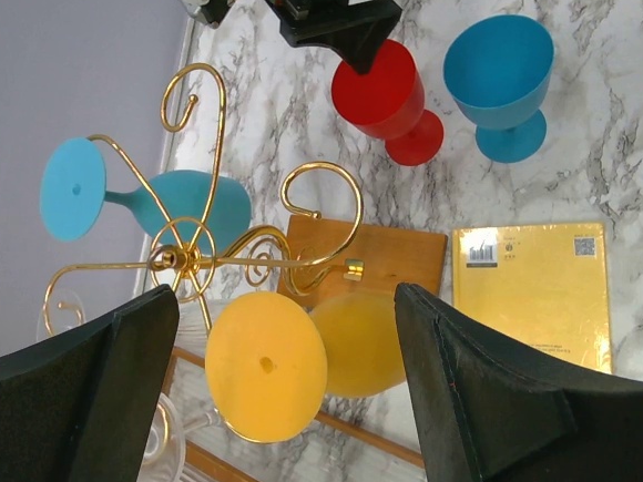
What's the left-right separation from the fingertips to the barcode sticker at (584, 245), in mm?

293 millimetres right.

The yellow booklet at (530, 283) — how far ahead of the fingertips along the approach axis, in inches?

6.9 inches.

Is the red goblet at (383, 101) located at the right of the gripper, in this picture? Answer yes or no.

Yes.

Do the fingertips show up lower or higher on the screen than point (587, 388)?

Higher.

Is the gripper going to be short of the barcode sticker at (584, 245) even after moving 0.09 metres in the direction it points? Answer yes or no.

Yes.

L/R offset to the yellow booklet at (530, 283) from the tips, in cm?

24.6 centimetres right.

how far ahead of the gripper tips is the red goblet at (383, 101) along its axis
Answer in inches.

10.8 inches.

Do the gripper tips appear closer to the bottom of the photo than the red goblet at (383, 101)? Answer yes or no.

Yes.

